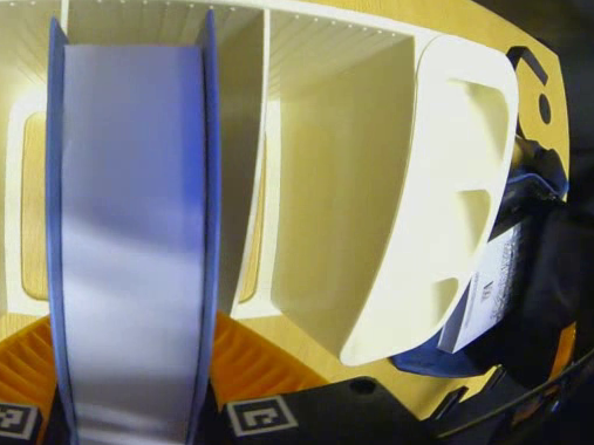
Looking through the camera, the spot at pixel (x=260, y=62) is about 14.2 cm away.
From where the picture was taken, the spot at pixel (x=102, y=385) is about 9.1 cm away.
From the look of it, the spot at pixel (x=332, y=242) is 26.0 cm from the camera.
